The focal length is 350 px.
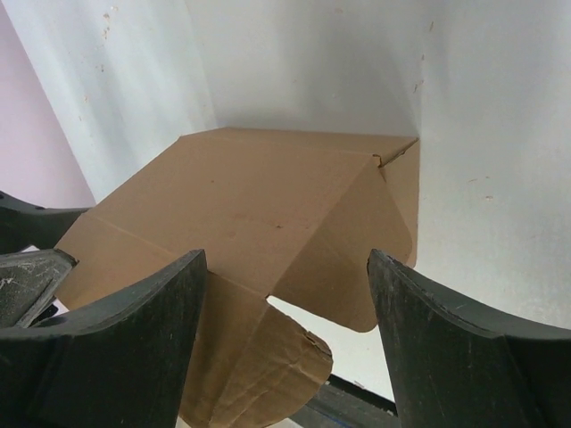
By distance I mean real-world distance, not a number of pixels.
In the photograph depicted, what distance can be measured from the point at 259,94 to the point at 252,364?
0.218 m

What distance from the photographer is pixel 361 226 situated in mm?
168

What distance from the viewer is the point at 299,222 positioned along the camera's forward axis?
0.158m

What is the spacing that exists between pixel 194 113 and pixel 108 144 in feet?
0.770

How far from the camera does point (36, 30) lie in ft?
1.699

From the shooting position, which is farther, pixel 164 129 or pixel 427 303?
pixel 164 129

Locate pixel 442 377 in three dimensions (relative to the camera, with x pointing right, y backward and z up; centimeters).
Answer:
(3.5, -7.9, -3.8)

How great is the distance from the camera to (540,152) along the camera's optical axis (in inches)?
6.94

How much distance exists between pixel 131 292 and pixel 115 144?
0.462 m

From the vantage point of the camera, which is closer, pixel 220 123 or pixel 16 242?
pixel 16 242

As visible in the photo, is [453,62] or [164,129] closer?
[453,62]

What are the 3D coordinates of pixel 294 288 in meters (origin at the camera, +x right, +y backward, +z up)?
(0.003, -0.142, -0.031)

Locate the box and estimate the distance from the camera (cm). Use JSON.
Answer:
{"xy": [260, 205], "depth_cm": 17.6}

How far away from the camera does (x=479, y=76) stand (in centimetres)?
18.1

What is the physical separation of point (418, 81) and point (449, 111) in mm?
24

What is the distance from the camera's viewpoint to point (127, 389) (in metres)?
0.078

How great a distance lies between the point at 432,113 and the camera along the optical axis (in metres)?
0.202

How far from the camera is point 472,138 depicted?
0.634ft
